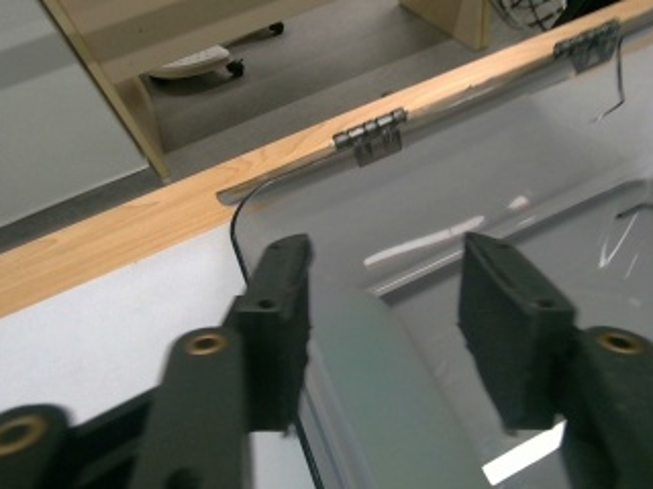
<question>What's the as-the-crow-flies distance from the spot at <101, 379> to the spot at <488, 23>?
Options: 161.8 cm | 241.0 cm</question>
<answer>161.8 cm</answer>
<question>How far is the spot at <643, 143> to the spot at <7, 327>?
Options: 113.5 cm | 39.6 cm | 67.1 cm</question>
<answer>39.6 cm</answer>
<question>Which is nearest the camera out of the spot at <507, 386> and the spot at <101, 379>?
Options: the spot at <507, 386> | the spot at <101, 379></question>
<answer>the spot at <507, 386></answer>
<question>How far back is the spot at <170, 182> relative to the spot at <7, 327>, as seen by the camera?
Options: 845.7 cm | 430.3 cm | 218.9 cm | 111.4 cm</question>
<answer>111.4 cm</answer>
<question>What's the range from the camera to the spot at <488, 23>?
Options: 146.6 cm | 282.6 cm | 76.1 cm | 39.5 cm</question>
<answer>146.6 cm</answer>
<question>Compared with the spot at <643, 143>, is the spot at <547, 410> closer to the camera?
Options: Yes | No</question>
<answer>Yes</answer>
